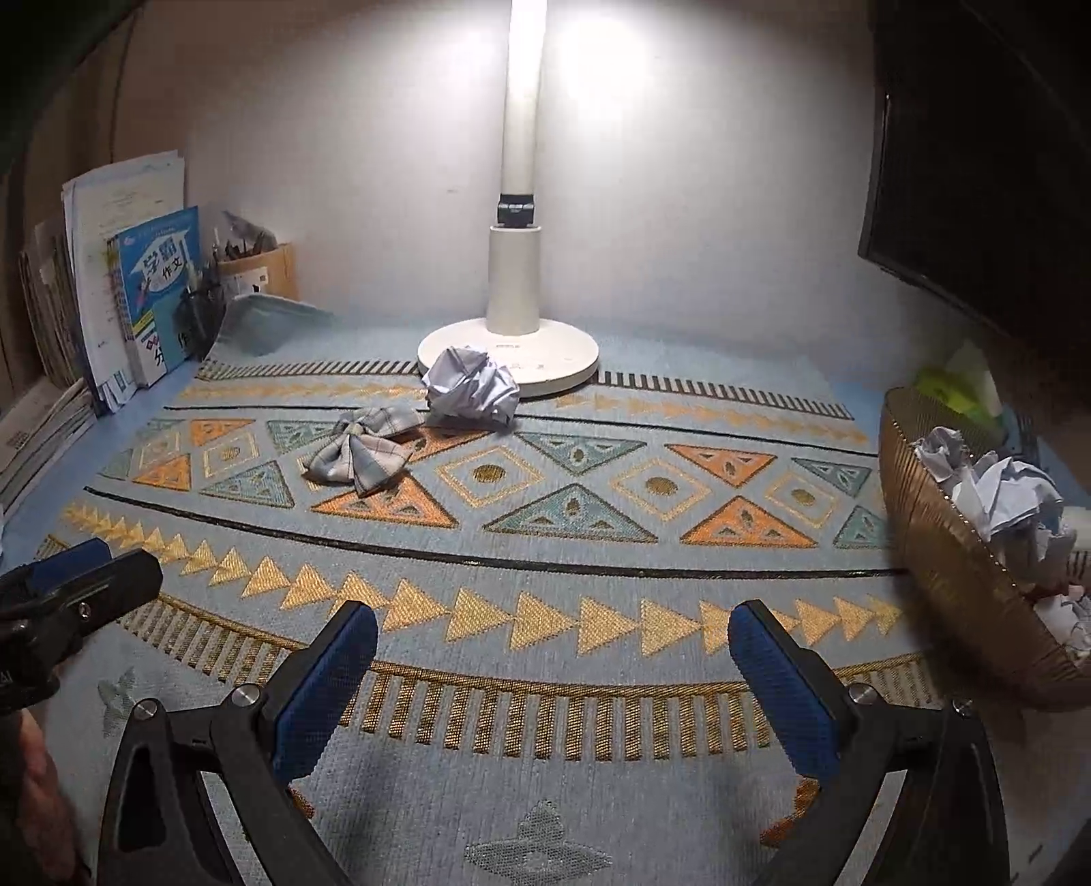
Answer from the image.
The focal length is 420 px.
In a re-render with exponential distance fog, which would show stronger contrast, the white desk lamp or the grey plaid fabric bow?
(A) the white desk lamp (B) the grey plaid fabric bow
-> (B) the grey plaid fabric bow
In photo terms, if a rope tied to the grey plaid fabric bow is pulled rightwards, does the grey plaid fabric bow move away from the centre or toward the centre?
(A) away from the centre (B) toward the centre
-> (B) toward the centre
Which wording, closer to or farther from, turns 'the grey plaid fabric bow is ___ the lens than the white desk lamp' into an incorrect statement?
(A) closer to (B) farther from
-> (B) farther from
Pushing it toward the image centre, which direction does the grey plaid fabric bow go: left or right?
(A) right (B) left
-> (A) right
